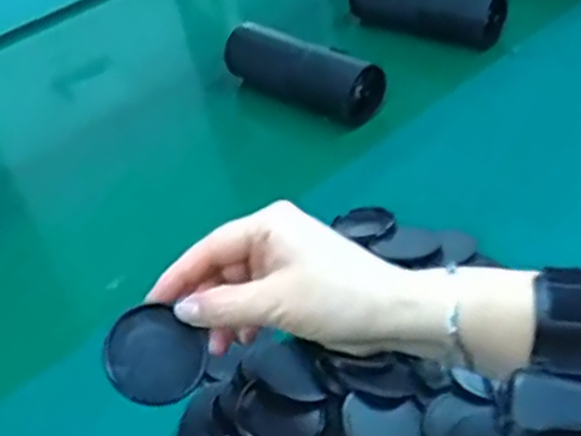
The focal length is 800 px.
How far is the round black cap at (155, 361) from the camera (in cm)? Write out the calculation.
Edges: (102, 354), (208, 354)
Real size ≈ 5.3 cm
Apparent size = 208 - 102 = 106 px
Depth = focal length · real size / apparent size = 800 · 5.3 / 106 = 40.0 cm
